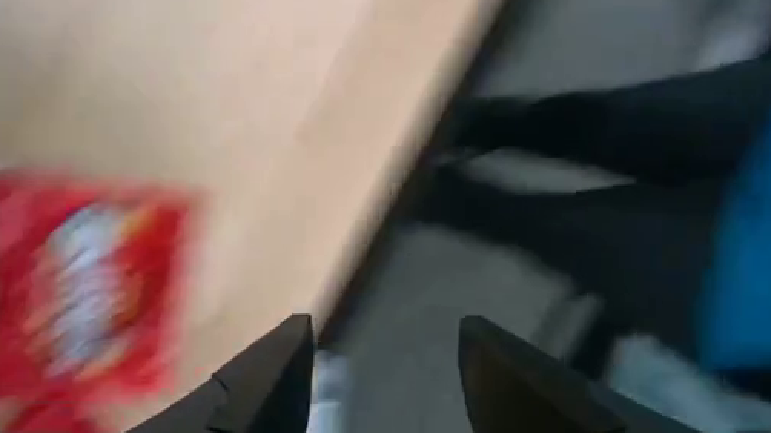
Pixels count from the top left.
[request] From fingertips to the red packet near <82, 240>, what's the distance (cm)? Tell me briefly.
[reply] Approximately 13.4 cm.
